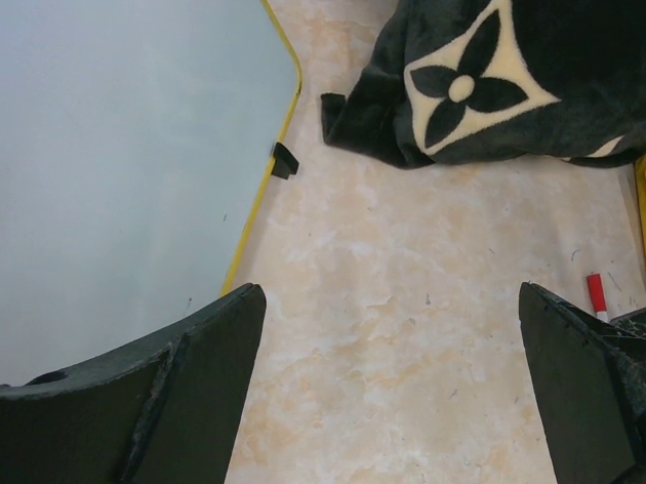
[request] Tell the distance of the fingers tips to the slim red-and-white marker near column 595, row 279. Report lengths in centimetres.
[reply] around 37.7cm
